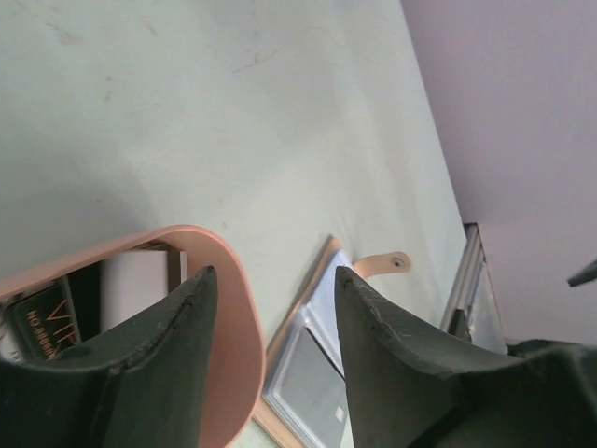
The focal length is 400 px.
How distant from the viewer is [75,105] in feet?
0.58

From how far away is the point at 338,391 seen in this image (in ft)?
1.00

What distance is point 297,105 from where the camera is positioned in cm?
32.1

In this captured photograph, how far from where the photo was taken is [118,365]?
0.06 meters

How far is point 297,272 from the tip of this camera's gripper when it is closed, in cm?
15.2

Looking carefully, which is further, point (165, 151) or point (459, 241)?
point (459, 241)

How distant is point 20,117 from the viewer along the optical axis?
15.8 cm

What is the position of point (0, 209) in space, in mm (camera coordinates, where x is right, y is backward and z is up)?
(-116, -149, 6)

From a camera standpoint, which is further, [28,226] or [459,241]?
[459,241]

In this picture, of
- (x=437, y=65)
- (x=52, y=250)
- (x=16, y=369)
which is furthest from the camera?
(x=437, y=65)

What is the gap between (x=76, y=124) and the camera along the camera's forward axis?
0.578ft

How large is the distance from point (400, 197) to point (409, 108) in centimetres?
13.5

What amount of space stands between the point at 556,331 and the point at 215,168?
82.7 cm

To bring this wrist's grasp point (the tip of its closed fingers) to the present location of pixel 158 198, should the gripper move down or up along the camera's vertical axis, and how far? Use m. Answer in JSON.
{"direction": "up", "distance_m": 0.032}

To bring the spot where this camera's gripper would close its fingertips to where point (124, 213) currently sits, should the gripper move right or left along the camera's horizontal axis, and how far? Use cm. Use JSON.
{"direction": "left", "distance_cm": 7.6}

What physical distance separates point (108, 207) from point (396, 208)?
0.35 m

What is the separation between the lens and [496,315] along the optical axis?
0.81 meters

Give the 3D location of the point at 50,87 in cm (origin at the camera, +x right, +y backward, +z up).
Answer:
(-10.8, -16.8, 6.0)

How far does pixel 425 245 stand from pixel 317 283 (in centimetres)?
26.7

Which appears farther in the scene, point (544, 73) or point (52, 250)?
point (544, 73)

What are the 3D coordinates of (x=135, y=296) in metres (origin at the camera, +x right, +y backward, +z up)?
(-0.074, -0.177, -0.033)

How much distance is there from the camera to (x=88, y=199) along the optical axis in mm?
177

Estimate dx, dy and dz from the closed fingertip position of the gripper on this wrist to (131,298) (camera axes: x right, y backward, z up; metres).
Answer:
(-0.066, -0.026, -0.015)

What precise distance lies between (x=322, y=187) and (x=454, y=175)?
0.46m

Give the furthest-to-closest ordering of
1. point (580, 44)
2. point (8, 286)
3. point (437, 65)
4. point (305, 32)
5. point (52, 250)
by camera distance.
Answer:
point (437, 65) → point (580, 44) → point (305, 32) → point (52, 250) → point (8, 286)

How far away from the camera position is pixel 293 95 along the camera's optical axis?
1.043 feet

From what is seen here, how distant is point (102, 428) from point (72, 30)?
0.19 meters
